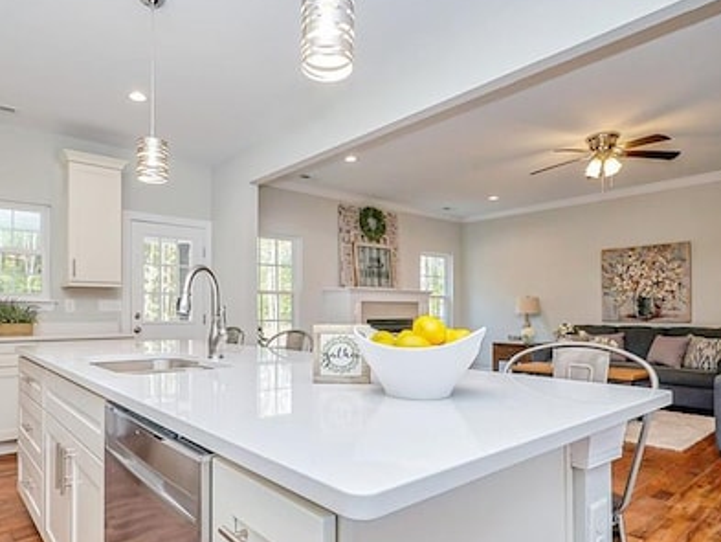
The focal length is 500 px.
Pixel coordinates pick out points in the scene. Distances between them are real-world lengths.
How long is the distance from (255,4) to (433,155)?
115 inches

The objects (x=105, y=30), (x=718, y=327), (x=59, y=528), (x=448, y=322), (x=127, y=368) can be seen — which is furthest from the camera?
(x=448, y=322)

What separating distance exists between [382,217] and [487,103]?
346 centimetres

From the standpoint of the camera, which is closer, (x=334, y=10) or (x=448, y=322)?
(x=334, y=10)

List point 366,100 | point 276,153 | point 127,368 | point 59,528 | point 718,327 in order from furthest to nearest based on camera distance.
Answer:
point 718,327
point 276,153
point 366,100
point 127,368
point 59,528

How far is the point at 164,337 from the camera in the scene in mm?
4833

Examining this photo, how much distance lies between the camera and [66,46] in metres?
2.86

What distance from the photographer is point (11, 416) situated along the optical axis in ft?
11.1

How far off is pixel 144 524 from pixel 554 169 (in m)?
5.69

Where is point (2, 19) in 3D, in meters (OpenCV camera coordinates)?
(-1.90, -1.32, 2.57)

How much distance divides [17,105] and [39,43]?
1058 mm

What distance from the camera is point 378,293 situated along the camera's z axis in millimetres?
6690

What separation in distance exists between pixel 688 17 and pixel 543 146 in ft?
7.73

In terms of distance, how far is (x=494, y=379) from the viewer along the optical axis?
152cm

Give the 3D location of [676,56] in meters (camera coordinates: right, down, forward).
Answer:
(1.85, -1.26, 3.33)

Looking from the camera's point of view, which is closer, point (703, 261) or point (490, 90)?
point (490, 90)

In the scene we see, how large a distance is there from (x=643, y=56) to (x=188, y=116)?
3.11 meters

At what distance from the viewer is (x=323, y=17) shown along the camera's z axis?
1.46 meters

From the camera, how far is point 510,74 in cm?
272

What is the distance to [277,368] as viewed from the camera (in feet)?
5.73

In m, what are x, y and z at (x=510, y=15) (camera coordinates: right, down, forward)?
(0.73, -1.26, 2.71)

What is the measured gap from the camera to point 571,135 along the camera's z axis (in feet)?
15.4

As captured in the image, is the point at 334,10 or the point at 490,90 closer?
the point at 334,10
